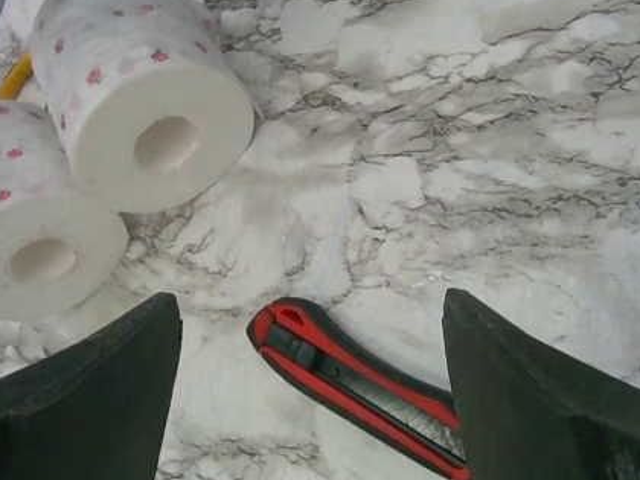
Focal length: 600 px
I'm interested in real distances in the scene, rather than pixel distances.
Distance between the spot at (307, 300) and the spot at (336, 346) please Answer: 3.5 cm
Distance between the spot at (221, 342) and the spot at (176, 133) please Answer: 12.7 cm
Distance between the spot at (592, 299) and the spot at (553, 153) please Answer: 7.0 cm
Tell which is farther away: the spot at (221, 342) or the spot at (336, 346). Answer: the spot at (221, 342)
